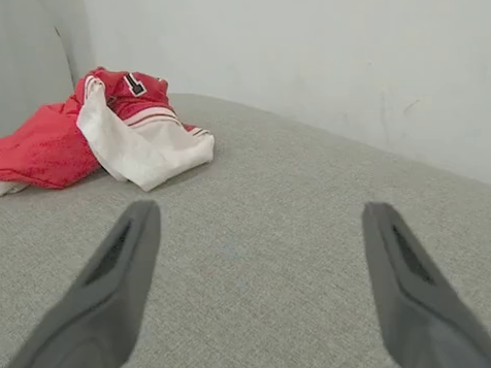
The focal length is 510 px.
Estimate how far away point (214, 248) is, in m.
0.34
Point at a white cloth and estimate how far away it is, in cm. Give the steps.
Pixel: (145, 146)
Edge pixels: (78, 116), (195, 166)
Size in pixels = √((195 − 78)² + (166 − 116)²) = 127 px
Real size ≈ 10.6 cm
Depth = focal length × real size ÷ size in pixels = 510 × 10.6 ÷ 127 = 42.6 cm
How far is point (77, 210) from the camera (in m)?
0.40
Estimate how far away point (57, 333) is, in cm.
7.7
